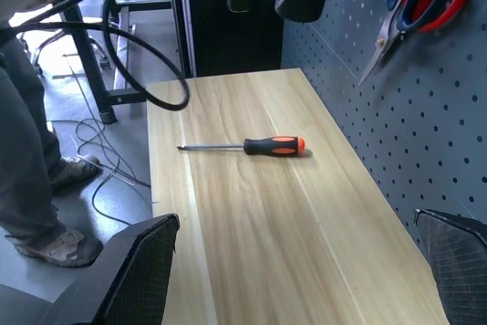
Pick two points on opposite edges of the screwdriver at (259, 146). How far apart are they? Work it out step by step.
Actual size ≈ 17.8 cm
Opposite edges: (178, 146), (305, 146)
Size in the image = 305 - 178 = 127 px
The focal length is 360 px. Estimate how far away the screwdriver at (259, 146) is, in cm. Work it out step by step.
Distance from the camera = focal length × actual size / size in the image = 360 × 17.8 / 127 = 50.5 cm
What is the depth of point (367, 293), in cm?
36.1
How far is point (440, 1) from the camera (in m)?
0.285
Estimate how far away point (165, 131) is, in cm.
53.4
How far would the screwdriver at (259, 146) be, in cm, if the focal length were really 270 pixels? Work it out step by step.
Distance from the camera = focal length × actual size / size in the image = 270 × 17.8 / 127 = 37.8 cm
